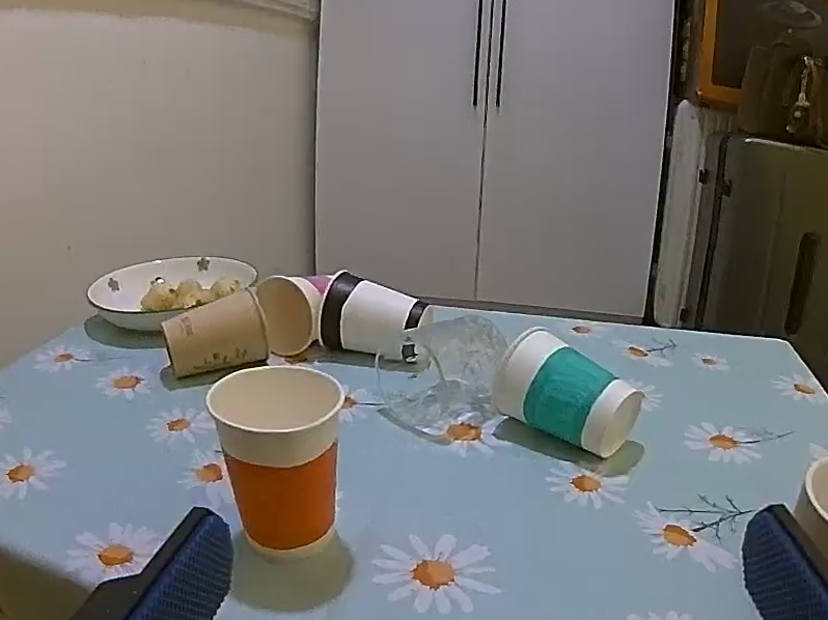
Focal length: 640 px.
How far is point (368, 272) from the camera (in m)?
1.91
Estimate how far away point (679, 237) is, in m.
1.62
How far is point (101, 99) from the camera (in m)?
0.90
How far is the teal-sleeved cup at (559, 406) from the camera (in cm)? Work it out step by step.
True size ≈ 6.2 cm
Edge pixels: (546, 434), (585, 356)
Apparent size = sqrt((585 - 546)^2 + (434 - 356)^2) = 87 px
Distance from the camera = focal length * true size / apparent size = 640 * 6.2 / 87 = 45.6 cm
